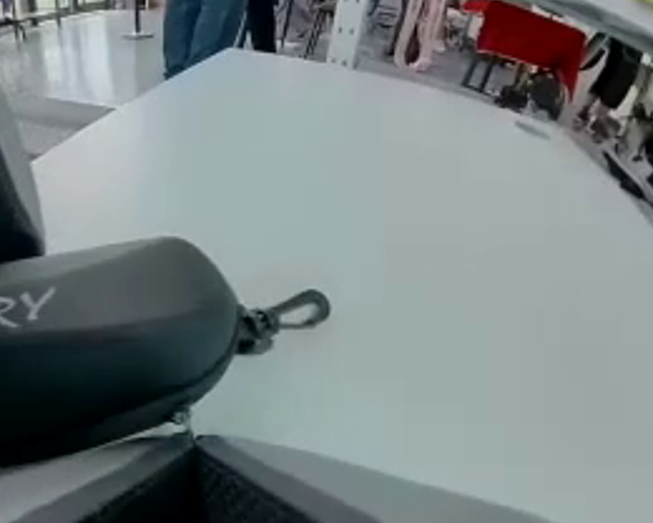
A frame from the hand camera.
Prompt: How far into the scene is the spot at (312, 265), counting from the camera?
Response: about 223 millimetres

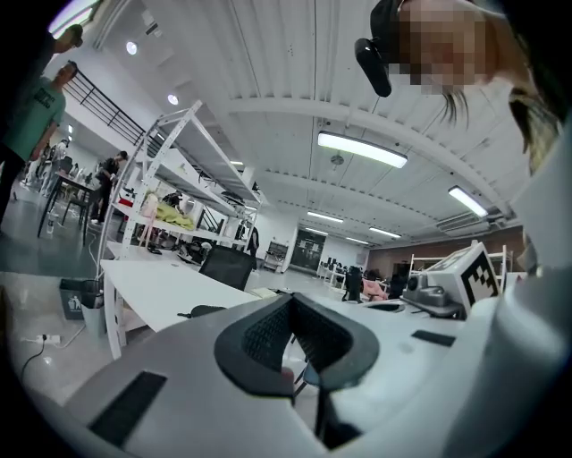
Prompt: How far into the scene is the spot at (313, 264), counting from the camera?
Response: about 5109 millimetres

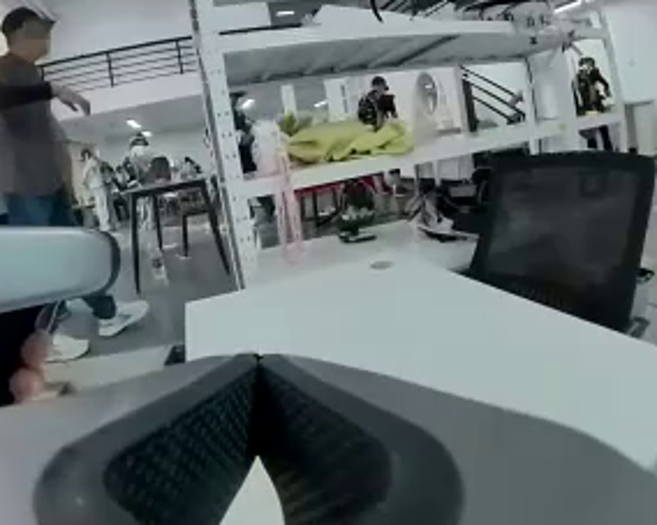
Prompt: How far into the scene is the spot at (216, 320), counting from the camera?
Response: about 768 millimetres

